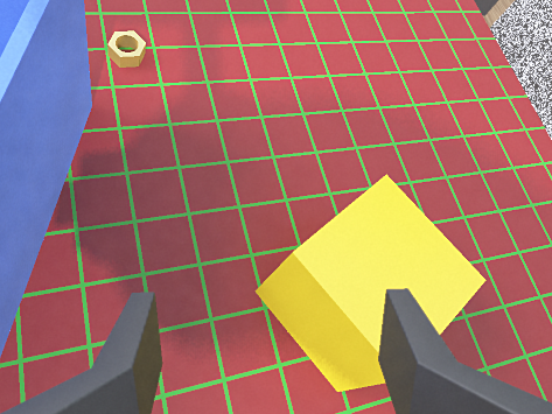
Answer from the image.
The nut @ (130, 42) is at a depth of 8 inches.
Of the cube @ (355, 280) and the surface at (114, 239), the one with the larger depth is the surface at (114, 239).
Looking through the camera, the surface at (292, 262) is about 5 inches away.
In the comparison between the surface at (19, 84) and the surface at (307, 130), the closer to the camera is the surface at (19, 84).
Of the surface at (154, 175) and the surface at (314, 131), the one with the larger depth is the surface at (314, 131).
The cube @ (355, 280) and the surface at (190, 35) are 5 inches apart.
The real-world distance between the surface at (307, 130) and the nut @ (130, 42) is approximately 3 inches.
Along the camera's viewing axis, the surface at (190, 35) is 8 inches out.
